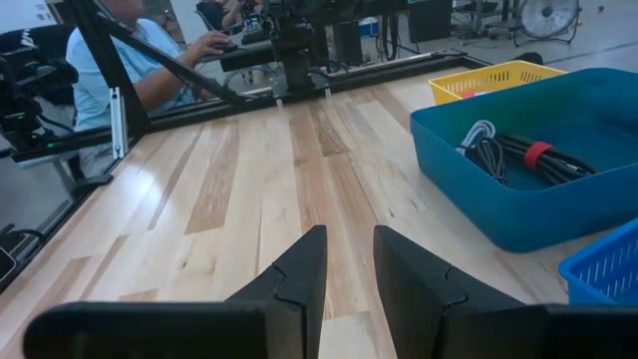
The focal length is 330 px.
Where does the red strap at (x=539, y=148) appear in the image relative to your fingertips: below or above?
above

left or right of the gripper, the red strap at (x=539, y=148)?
right

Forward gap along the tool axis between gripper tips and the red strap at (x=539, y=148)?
227 millimetres

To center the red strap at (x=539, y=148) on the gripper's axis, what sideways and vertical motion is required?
right 214 millimetres, down 27 millimetres

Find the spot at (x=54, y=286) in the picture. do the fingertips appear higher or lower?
higher

